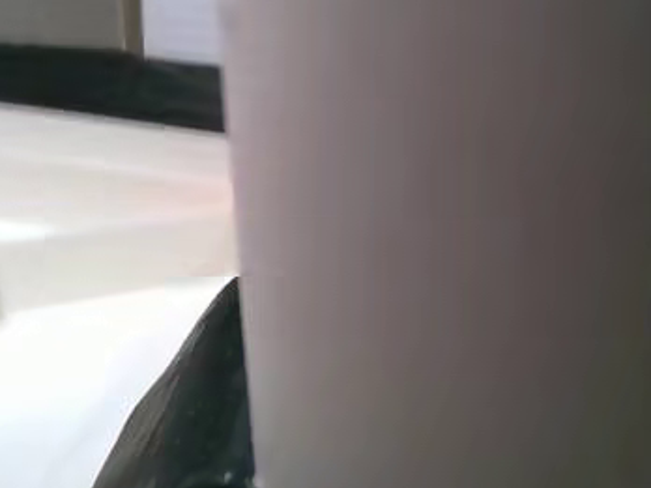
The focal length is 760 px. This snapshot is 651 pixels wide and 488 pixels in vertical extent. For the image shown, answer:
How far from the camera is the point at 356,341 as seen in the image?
61mm

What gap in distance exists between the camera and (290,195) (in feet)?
0.201

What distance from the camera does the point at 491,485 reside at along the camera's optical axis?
0.062 meters

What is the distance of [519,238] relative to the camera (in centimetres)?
5.3

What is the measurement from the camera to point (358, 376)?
62 mm

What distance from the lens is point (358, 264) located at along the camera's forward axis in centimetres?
5.9

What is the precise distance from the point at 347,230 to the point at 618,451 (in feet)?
0.089

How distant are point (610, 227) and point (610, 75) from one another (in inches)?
0.42

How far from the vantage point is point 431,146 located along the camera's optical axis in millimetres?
53

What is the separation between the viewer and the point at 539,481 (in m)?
0.061

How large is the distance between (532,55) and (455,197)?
11 millimetres

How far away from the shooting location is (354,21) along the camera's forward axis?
0.173ft

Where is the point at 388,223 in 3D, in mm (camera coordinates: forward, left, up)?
(57, -5, 2)

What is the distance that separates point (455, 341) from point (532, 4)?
0.083 feet

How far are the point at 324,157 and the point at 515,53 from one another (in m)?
0.016

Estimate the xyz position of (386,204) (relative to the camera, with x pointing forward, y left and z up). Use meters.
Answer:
(0.056, -0.005, 0.003)

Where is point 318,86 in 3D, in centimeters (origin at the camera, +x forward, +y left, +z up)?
(5.5, 0.0, 1.2)
